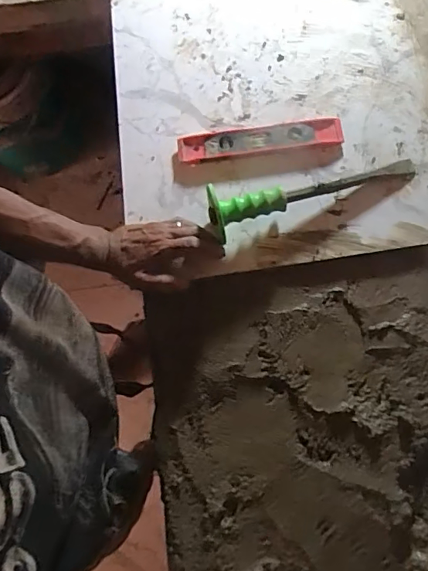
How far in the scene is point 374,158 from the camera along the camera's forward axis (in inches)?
25.52

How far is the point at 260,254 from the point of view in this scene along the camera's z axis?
0.639 metres

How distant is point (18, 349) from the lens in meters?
0.407

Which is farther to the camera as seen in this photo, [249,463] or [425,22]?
[425,22]

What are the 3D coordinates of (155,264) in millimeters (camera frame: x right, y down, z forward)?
(-72, -32, 657)

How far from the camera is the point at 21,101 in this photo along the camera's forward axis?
121.4cm

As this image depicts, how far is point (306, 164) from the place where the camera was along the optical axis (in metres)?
0.659

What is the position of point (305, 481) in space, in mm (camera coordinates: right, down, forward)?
(109, 221, 591)

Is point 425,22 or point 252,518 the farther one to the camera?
point 425,22

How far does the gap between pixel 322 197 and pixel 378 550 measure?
411 mm

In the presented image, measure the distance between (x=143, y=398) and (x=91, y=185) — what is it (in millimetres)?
645

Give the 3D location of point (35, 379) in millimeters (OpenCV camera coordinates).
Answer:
(-138, 71, 423)

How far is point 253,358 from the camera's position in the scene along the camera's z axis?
62.5cm

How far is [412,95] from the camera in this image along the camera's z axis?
66.5 cm

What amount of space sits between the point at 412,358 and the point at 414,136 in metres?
0.304

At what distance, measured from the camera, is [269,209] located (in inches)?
24.52

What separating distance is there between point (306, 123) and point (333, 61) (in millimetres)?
121

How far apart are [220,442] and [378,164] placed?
41.2 centimetres

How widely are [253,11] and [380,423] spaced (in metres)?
0.619

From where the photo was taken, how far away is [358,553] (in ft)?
1.841

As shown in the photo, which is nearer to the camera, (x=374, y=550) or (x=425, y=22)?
(x=374, y=550)
